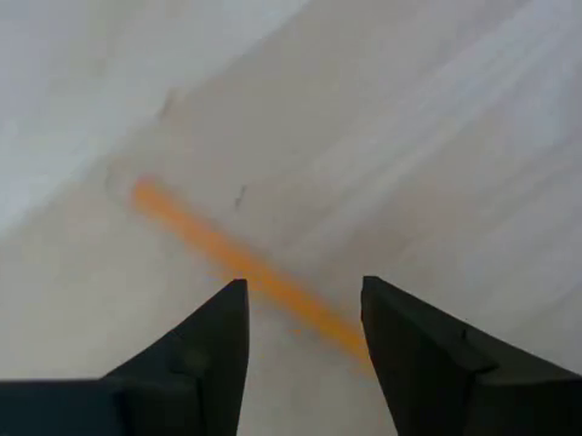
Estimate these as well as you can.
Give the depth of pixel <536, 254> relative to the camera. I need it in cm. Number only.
15
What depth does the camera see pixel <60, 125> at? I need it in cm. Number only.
14
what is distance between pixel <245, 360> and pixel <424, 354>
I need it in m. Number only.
0.04
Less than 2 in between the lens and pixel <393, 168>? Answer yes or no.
No.
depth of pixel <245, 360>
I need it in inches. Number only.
4
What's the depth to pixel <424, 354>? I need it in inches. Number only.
3
